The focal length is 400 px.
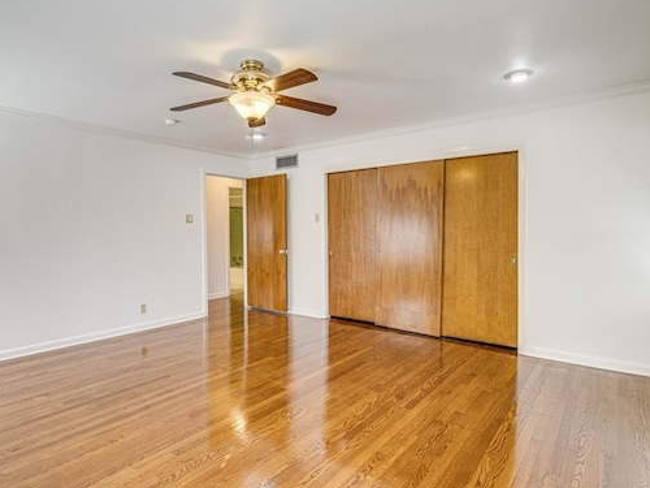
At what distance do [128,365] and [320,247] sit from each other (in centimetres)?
294

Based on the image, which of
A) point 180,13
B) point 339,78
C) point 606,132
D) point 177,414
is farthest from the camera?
point 606,132

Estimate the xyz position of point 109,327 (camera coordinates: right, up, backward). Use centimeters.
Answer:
(-257, -99, -449)

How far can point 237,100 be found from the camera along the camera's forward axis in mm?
2775

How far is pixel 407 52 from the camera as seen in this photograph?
277cm

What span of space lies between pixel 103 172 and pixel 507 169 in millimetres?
4460

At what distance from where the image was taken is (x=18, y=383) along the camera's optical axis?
310 cm

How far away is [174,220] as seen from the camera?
5.18 metres

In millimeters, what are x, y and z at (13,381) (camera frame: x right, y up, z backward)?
(-2656, -1176, -3128)

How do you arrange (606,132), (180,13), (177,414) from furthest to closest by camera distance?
1. (606,132)
2. (177,414)
3. (180,13)

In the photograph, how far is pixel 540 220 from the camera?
4066 millimetres

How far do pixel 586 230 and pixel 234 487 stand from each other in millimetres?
3677

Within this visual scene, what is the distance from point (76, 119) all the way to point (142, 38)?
7.35ft

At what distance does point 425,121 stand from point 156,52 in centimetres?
300

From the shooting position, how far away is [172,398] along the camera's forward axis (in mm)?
2901

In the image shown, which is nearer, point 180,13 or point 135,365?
point 180,13

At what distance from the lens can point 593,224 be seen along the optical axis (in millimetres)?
3826

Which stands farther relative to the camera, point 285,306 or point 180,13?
point 285,306

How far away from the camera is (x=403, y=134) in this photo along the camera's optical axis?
16.0 ft

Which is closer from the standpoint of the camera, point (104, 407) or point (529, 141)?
point (104, 407)

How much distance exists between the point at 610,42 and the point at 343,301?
3826 mm

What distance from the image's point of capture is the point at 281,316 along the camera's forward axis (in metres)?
5.74

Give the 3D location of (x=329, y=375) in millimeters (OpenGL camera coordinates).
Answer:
(30, -1148, -3455)
